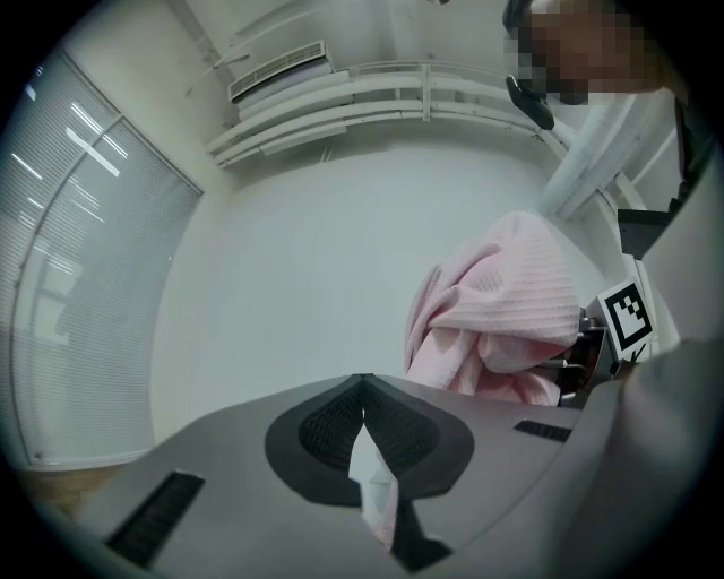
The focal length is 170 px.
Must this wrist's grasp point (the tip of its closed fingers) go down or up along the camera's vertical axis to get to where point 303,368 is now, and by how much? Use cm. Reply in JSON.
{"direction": "down", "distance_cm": 33.3}

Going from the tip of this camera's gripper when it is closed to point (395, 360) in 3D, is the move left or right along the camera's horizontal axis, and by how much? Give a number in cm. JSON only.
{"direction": "right", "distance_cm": 14.2}

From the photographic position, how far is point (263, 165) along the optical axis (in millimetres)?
1508

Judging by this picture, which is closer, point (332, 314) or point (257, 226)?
point (332, 314)

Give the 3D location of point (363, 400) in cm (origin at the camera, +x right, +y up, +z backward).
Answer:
(0.1, -7.2, -10.0)

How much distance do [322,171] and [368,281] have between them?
1062 mm

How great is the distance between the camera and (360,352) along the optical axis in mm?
763

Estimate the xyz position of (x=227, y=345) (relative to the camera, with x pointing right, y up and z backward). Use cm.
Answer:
(-86.8, -35.2, -91.3)

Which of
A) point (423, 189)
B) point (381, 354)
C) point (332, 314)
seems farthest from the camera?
point (423, 189)

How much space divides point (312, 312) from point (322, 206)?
28.43 inches

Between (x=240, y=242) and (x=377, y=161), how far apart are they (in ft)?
4.077

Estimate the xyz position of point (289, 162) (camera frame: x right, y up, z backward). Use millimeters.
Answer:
(-728, 1296, -1392)

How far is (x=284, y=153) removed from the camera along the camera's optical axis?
1.493 meters

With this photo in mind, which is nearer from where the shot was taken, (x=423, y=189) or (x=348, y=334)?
(x=348, y=334)

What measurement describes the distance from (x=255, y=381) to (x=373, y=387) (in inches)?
41.39

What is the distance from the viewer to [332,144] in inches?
52.97

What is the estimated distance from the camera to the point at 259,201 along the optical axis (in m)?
1.269

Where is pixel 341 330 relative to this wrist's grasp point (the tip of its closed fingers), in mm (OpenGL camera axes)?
(-108, -138, -699)

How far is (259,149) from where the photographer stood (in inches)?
45.21

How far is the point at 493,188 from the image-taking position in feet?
2.873

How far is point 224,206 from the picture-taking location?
1.392 meters

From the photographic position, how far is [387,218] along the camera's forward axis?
940 mm

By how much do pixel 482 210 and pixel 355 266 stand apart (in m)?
0.835

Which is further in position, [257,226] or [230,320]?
[257,226]

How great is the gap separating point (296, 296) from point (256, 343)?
0.373m

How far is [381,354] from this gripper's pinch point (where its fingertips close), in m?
0.679

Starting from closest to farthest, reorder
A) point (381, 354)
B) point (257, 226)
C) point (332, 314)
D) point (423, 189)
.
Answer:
1. point (381, 354)
2. point (332, 314)
3. point (423, 189)
4. point (257, 226)
